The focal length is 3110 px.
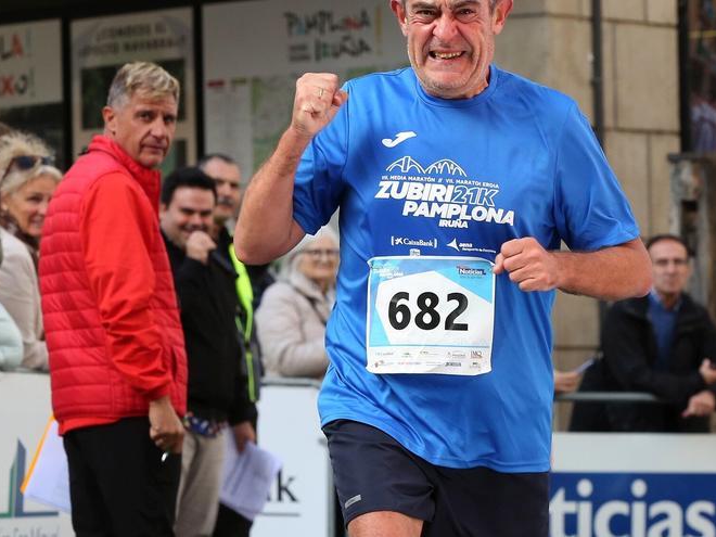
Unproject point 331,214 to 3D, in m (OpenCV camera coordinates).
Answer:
(-0.08, -0.16, 8.91)

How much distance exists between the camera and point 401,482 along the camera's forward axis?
26.8 feet

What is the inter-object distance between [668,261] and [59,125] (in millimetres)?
9301

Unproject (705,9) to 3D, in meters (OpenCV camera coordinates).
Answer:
(2.70, -2.01, 24.13)

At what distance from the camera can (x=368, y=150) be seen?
8564mm

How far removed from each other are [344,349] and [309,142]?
606 millimetres

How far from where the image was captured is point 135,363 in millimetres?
11099

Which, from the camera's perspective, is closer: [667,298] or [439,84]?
[439,84]

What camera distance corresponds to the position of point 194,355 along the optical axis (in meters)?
13.5

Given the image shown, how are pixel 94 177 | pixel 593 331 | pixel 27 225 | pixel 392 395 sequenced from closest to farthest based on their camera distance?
pixel 392 395 < pixel 94 177 < pixel 27 225 < pixel 593 331

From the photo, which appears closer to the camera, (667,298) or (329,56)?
(667,298)

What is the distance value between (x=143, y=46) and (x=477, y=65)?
16.5 metres

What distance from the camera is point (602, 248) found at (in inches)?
340

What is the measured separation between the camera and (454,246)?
8.37m

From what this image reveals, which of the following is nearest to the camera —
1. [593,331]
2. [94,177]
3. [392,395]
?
[392,395]

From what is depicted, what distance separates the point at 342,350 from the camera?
28.2 ft

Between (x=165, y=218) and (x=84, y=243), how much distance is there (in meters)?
2.78

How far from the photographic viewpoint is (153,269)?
1155cm

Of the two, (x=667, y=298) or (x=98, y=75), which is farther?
(x=98, y=75)

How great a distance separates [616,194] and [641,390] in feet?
27.6

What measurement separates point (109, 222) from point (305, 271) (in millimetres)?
6117

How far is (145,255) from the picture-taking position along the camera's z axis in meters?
11.3

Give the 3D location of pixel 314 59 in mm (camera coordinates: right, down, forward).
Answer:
(-331, -1579, 23458)
